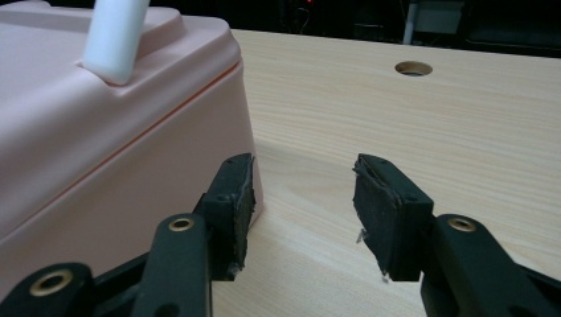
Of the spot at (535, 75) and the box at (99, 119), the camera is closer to the box at (99, 119).
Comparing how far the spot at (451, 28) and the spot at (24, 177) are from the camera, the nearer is the spot at (24, 177).
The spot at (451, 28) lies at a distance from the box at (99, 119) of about 1706mm.
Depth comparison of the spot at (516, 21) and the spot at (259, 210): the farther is the spot at (516, 21).
